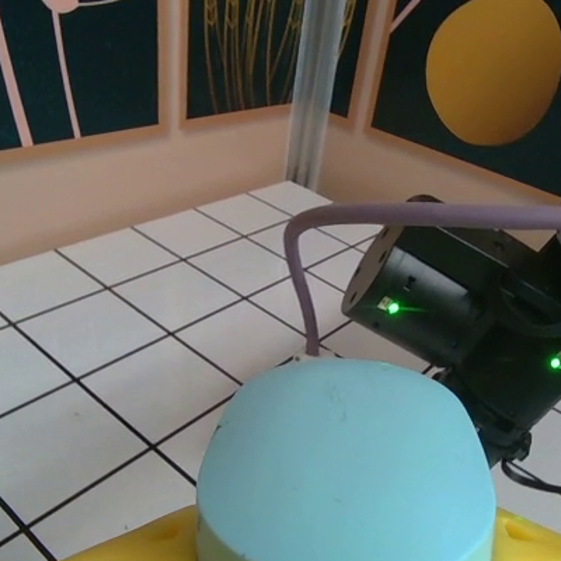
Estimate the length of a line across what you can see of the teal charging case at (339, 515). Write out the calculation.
Physical size ≈ 3.6 cm
Edges: (199, 515), (494, 515)
Apparent size = 494 - 199 = 295 px
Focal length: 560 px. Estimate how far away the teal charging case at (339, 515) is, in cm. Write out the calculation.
Distance from the camera = focal length * physical size / apparent size = 560 * 3.6 / 295 = 6.8 cm
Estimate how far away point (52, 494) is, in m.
0.372
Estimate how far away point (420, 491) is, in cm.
6.8
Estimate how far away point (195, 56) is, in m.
0.662
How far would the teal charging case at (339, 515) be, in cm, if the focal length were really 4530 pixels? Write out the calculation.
Distance from the camera = focal length * physical size / apparent size = 4530 * 3.6 / 295 = 55.3 cm
